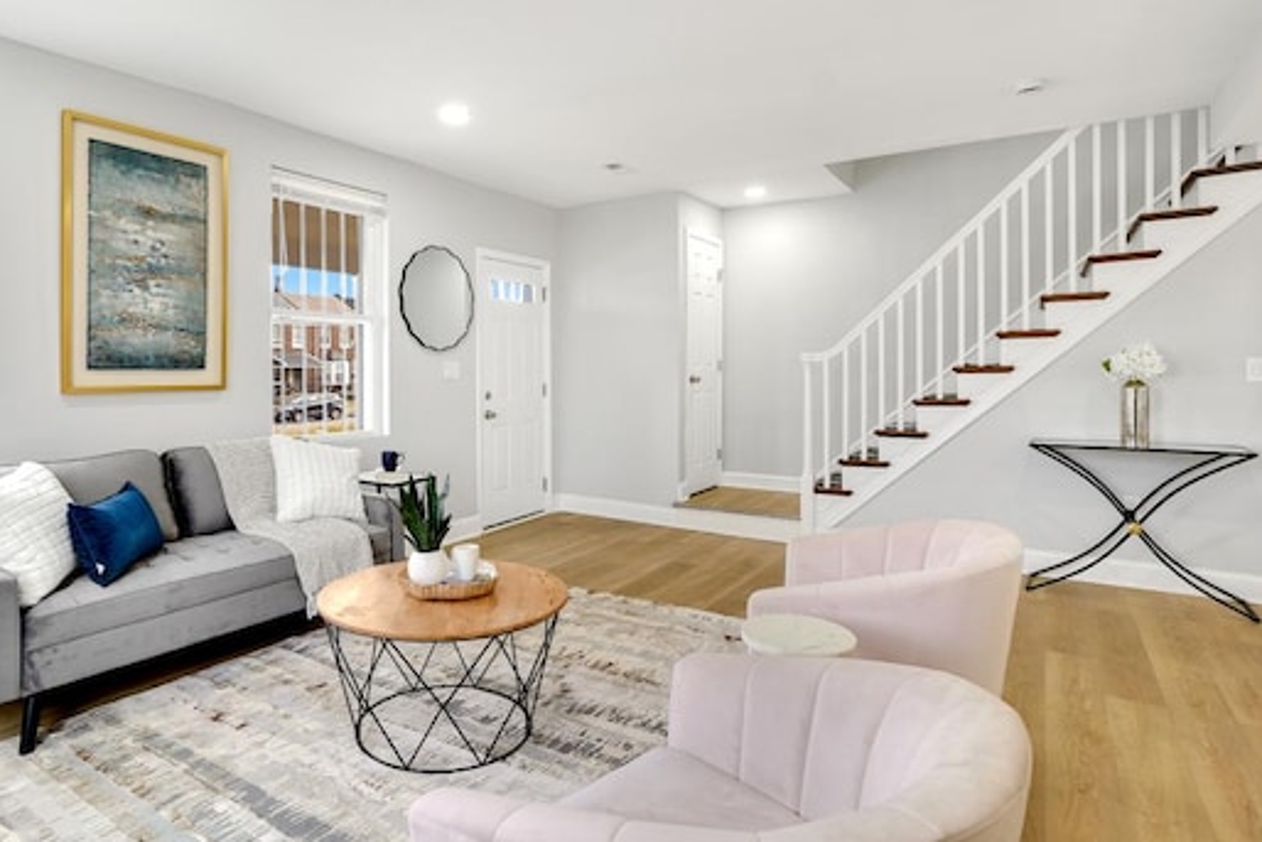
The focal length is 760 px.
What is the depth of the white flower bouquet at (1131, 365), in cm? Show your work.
Opposite edges: (1101, 366), (1168, 366)
Real size ≈ 35.6 cm
Size in the image = 1168 - 1101 = 67 px
Distance from the camera = focal length × real size / size in the image = 760 × 35.6 / 67 = 403.8 cm
